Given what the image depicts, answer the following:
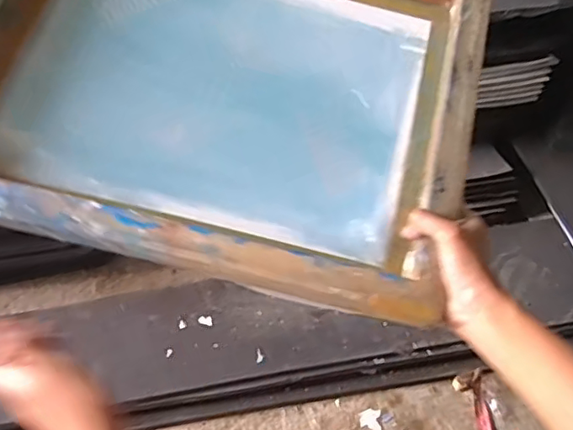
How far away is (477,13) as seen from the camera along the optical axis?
1.730 ft

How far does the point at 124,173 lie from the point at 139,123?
0.164 ft

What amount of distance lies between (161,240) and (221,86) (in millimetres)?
171

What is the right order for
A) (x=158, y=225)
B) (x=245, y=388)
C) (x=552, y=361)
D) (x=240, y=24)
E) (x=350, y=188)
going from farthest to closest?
(x=245, y=388) > (x=240, y=24) > (x=350, y=188) > (x=158, y=225) > (x=552, y=361)

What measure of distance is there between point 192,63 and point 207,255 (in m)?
0.197

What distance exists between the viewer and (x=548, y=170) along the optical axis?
0.956 metres

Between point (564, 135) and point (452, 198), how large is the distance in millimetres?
644

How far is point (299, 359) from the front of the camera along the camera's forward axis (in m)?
0.842

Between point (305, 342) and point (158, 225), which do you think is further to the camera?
point (305, 342)

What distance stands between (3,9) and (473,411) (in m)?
0.749

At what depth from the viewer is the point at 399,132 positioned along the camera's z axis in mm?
516

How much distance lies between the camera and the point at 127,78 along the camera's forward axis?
1.744ft

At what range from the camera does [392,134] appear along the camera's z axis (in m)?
0.514

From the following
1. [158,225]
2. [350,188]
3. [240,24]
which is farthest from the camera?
[240,24]

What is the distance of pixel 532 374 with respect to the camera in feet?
1.279

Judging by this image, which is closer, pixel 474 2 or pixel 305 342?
pixel 474 2

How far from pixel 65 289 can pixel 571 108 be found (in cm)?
92.8

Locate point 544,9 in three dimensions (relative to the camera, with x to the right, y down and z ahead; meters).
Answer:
(0.372, -0.296, 0.800)

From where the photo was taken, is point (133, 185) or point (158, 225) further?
point (133, 185)

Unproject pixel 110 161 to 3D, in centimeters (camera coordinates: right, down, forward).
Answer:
(-15.1, -4.7, 51.0)

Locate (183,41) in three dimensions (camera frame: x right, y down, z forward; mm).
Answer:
(-95, -162, 542)

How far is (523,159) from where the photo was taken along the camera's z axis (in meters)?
1.002

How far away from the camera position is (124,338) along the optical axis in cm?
87.3
